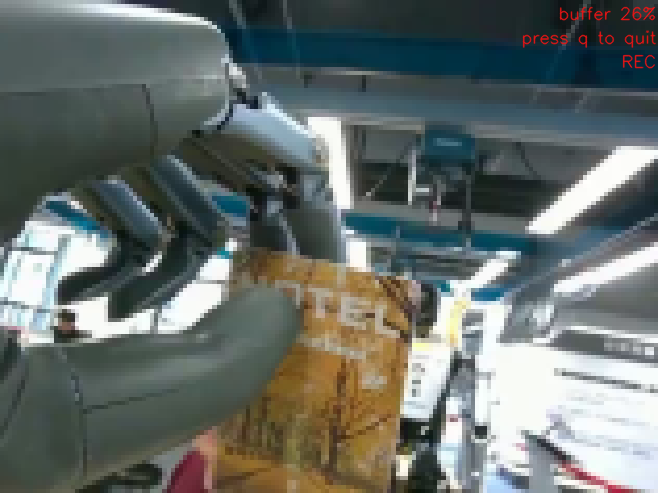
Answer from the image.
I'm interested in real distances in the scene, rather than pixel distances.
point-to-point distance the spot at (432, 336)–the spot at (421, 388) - 0.26 m
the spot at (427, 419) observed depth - 1.90 m
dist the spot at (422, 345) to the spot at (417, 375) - 0.13 m
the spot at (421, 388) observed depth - 1.91 m
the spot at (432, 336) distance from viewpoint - 2.07 m
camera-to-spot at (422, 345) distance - 1.97 m
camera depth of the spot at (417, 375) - 1.93 m
